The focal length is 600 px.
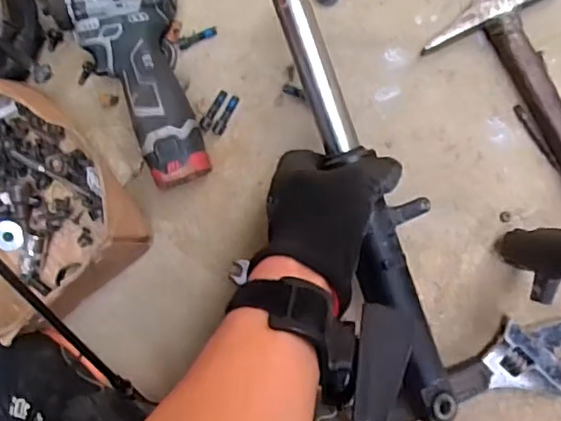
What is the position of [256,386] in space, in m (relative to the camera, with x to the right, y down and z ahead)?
(-0.011, 0.079, 0.274)

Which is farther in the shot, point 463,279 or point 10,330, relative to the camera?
point 463,279

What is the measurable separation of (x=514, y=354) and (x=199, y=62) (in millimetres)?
362

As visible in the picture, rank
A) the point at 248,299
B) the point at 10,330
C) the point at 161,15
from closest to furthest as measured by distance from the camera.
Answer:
1. the point at 248,299
2. the point at 10,330
3. the point at 161,15

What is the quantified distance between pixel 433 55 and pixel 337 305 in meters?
0.270

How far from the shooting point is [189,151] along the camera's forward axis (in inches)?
19.42

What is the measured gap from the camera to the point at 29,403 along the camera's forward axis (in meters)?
0.473

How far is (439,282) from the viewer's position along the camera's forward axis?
0.520 metres

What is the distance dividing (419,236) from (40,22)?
385mm

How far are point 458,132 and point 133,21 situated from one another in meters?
0.289

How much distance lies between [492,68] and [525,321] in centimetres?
21.2

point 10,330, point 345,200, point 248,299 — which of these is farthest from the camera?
point 10,330

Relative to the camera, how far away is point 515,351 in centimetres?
50.5

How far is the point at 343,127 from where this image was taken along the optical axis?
0.453m

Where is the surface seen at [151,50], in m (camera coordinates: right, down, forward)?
(-0.109, -0.135, 0.501)

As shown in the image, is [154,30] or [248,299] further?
[154,30]

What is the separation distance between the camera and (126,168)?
1.764 ft

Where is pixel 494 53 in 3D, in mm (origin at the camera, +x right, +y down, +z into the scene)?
(177, -130, 509)

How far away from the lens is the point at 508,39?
1.620 ft

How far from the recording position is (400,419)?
52.2cm

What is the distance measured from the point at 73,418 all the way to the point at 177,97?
0.875 ft

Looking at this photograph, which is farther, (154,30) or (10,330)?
(154,30)

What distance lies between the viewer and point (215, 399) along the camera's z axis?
26.3 centimetres
